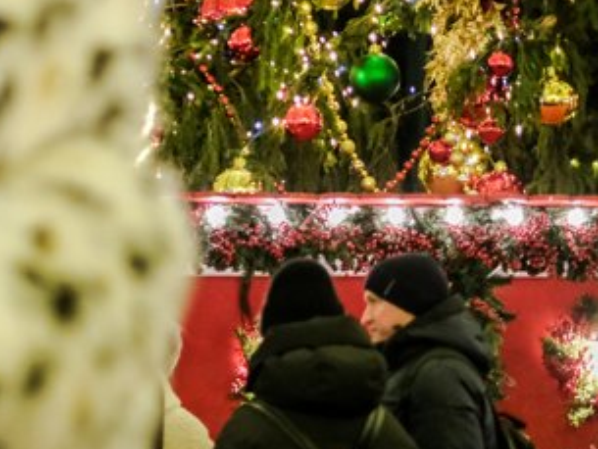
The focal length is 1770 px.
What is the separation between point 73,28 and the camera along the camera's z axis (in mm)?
1852

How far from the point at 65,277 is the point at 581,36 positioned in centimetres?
1263

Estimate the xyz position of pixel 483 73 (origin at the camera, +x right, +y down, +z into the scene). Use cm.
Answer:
(136, -112, 1333)

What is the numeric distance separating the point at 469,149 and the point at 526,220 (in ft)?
14.5

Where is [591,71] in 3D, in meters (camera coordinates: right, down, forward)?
(2.35, -1.24, 14.56)

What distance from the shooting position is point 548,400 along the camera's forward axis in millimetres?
8008

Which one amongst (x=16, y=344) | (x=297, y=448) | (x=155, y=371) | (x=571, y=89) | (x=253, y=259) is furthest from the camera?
(x=571, y=89)

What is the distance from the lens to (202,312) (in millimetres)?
8014

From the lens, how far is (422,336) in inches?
234

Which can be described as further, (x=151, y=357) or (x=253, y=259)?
(x=253, y=259)

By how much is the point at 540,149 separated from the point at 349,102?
158 centimetres

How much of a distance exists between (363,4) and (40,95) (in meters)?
13.0

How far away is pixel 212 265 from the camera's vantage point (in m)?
8.08

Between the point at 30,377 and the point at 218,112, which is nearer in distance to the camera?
the point at 30,377

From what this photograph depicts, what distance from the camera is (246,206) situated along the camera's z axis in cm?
815

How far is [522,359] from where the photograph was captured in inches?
317

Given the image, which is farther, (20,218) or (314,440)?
(314,440)

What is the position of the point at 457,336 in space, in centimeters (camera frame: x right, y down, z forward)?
(52, 37, 595)

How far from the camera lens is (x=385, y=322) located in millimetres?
6213

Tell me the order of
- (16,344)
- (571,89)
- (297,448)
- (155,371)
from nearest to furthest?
(16,344)
(155,371)
(297,448)
(571,89)

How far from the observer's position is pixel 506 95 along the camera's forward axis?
1358cm

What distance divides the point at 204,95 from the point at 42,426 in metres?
13.2
